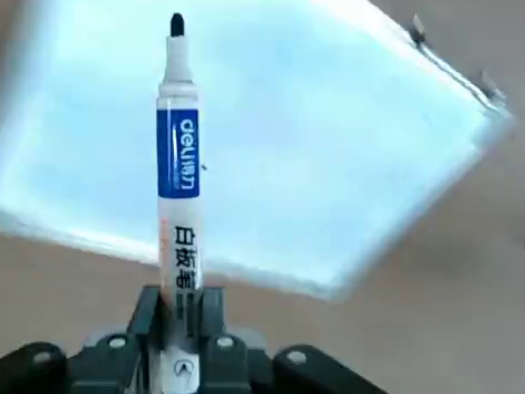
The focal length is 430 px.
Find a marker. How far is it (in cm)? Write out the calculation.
Position in the image: (176, 105)
Opposite edges: (159, 217), (199, 216)
Span in pixels = √((199 − 159)² + (217 − 216)²) = 40 px
Actual span ≈ 1.3 cm
Depth = focal length × actual span ÷ span in pixels = 430 × 1.3 ÷ 40 = 14.0 cm
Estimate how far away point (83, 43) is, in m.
0.291
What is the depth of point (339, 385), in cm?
9.2
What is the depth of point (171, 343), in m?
0.138
